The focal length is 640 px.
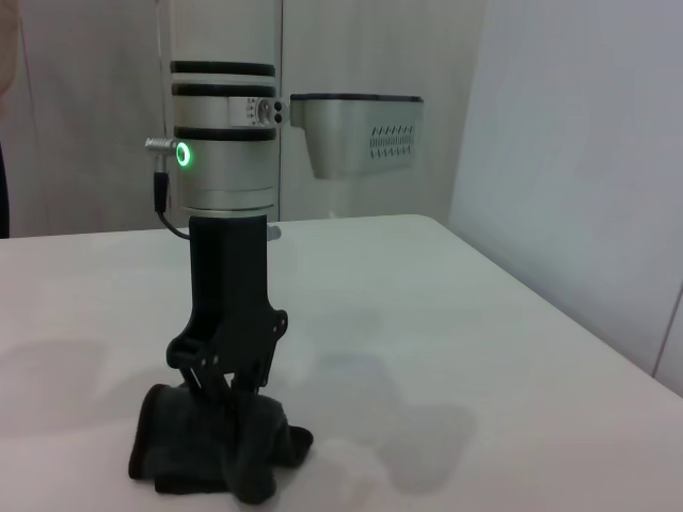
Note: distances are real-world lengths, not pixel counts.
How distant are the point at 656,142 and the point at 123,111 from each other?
147.8 cm

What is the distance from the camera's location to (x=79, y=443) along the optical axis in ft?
1.392

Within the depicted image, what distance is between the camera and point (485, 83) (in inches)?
31.76

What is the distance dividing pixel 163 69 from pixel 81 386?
1.433m

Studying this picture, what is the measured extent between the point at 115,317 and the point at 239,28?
338mm

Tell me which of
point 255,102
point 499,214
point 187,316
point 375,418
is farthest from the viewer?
point 499,214

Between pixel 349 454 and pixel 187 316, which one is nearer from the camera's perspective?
pixel 349 454

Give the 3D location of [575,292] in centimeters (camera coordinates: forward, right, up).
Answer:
(69.6, 24.3, -3.7)

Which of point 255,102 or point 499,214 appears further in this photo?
point 499,214

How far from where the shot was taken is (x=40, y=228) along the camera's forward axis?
5.711 feet

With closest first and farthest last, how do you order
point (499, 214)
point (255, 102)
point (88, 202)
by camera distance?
point (255, 102) → point (499, 214) → point (88, 202)

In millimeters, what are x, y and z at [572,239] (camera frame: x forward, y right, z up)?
(694, 239, 20)

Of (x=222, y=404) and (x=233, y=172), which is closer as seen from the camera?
(x=233, y=172)

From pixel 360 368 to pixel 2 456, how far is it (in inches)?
10.20

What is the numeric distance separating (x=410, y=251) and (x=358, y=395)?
11.47 inches

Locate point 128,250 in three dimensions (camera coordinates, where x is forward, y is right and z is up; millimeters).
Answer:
(693, -235, 8)

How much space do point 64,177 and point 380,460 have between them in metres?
1.543

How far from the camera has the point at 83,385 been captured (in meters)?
0.480

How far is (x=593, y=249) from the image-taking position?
669 millimetres

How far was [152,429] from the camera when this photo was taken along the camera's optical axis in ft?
1.311

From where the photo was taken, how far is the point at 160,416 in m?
0.402

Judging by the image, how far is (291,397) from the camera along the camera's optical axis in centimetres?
48.7

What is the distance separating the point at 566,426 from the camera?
48.7 centimetres
